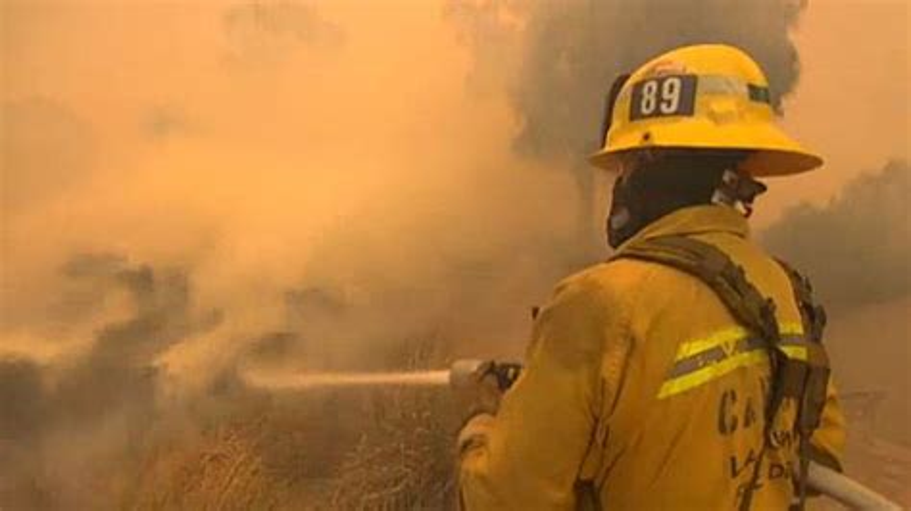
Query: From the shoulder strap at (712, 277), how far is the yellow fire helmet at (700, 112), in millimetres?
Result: ~265 millimetres
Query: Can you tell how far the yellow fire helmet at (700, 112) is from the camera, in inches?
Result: ~126.6 inches
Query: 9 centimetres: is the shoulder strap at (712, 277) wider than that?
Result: no
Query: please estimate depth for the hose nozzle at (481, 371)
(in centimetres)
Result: ~346.8 centimetres
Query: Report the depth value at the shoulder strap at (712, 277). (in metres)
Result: ~3.111 metres
